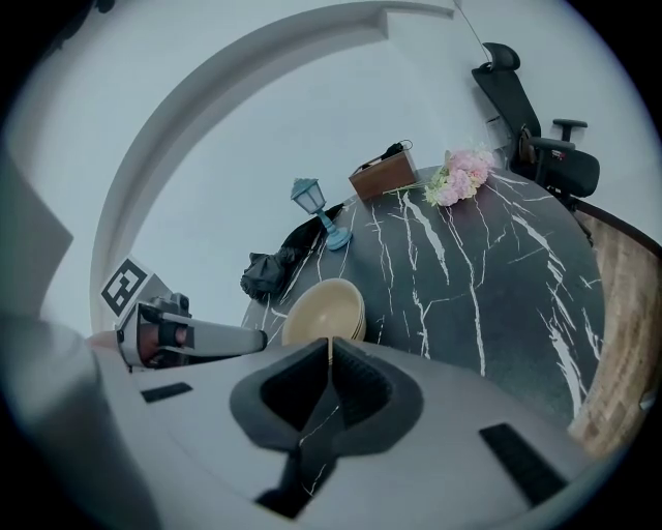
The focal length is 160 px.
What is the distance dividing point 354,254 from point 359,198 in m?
0.338

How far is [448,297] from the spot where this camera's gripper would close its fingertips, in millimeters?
154

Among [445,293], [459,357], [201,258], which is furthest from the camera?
[201,258]

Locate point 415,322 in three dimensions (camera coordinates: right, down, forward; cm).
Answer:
(9.8, 7.0, 16.2)

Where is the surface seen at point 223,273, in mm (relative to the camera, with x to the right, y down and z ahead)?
(-529, 58, 682)

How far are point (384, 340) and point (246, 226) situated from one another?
67.3cm

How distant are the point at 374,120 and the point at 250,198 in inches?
25.60

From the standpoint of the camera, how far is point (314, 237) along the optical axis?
0.537 metres

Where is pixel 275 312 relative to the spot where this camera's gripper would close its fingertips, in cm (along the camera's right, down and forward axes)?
(-12.7, 6.8, 24.9)

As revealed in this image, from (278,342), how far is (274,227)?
51.5 cm

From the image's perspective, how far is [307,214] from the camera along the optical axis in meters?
0.670

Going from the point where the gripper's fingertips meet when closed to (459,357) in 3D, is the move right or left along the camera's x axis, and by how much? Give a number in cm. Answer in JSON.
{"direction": "right", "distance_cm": 12.9}

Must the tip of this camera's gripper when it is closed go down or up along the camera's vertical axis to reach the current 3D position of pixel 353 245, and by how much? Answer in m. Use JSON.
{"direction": "up", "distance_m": 0.091}

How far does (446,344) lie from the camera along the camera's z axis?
12.5cm

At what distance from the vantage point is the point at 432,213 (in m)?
0.269

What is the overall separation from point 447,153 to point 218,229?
81.5 cm

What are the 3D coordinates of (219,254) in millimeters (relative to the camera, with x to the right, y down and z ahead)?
(-519, -37, 639)

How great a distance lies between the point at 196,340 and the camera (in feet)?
0.348

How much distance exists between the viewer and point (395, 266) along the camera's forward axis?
0.791ft

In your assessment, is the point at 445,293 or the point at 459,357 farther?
the point at 445,293

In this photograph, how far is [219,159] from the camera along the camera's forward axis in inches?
18.86

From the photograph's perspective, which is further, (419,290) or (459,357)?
(419,290)

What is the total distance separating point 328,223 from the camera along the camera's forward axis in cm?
38.2

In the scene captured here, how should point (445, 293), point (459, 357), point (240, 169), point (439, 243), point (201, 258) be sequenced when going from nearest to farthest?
1. point (459, 357)
2. point (445, 293)
3. point (439, 243)
4. point (240, 169)
5. point (201, 258)

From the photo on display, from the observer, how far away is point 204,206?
53.7 centimetres

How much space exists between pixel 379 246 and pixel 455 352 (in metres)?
0.222
